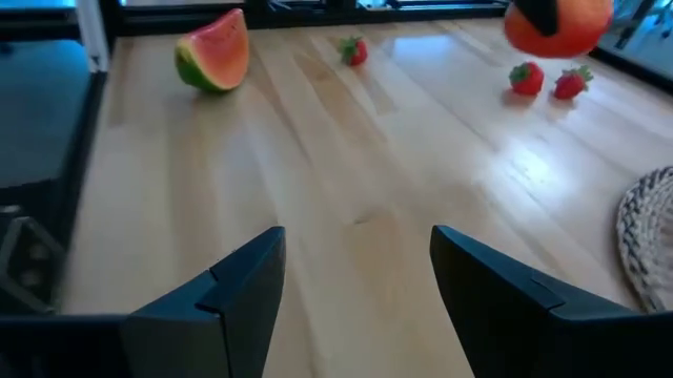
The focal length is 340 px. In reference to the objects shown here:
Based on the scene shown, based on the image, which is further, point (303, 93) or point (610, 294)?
point (303, 93)

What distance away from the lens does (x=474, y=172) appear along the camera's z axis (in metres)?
0.32

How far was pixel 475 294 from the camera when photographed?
0.08 m

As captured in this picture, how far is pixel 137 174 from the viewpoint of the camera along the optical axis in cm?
28.9

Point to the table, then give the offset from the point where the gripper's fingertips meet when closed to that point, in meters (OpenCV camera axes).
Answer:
(442, 137), offset (0.102, -0.073, 0.255)

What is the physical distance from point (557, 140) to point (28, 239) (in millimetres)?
462

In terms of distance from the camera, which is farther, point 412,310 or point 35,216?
point 35,216

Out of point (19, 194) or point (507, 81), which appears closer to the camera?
point (19, 194)

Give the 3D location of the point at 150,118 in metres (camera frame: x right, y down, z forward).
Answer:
(-0.190, -0.073, 0.351)

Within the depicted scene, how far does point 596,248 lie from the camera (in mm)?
265

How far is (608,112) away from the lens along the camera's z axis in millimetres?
431

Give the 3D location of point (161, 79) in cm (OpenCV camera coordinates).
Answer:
(-21.1, -13.2, 41.2)

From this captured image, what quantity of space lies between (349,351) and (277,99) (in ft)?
0.95

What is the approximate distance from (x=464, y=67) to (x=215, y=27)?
0.34 meters

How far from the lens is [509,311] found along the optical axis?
7.0 cm

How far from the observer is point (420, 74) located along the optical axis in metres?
0.47

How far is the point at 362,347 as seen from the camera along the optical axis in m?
0.20

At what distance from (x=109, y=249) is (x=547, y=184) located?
36.5cm
